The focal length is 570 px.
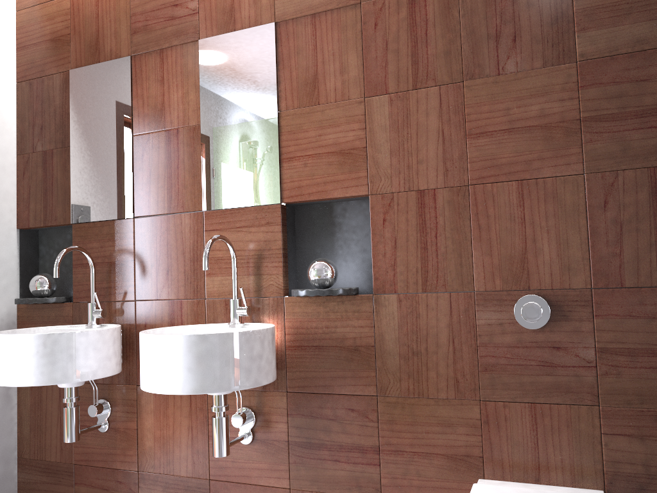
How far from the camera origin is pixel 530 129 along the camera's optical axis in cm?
164

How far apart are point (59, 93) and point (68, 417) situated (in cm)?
130

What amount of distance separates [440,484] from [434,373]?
328 mm

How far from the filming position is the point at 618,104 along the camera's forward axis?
5.09 feet

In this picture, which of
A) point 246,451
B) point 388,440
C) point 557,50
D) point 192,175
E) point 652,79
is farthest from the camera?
point 192,175

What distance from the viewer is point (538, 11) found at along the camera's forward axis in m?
1.65

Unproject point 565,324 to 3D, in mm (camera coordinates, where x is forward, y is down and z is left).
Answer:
(1583, 217, -660)

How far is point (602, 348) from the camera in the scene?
5.05 feet

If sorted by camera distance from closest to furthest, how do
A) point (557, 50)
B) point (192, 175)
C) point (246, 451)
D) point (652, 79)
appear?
point (652, 79) → point (557, 50) → point (246, 451) → point (192, 175)

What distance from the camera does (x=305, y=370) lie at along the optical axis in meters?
1.88

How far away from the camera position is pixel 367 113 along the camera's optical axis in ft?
6.04

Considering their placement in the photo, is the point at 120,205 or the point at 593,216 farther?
the point at 120,205

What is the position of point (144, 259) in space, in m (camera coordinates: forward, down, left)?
(2.16, 0.05, 0.70)

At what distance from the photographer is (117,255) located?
221cm

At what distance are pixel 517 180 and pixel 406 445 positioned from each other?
2.84 ft

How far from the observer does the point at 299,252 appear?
6.69 feet

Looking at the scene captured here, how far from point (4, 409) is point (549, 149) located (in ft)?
7.48

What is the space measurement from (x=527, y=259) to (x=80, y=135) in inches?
70.0

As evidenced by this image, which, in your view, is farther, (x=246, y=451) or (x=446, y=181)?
(x=246, y=451)

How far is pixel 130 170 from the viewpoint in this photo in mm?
2195

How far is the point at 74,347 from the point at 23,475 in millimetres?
889

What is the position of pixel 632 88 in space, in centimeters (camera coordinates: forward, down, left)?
(154, -43, -82)

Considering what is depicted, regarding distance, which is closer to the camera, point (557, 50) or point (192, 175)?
point (557, 50)
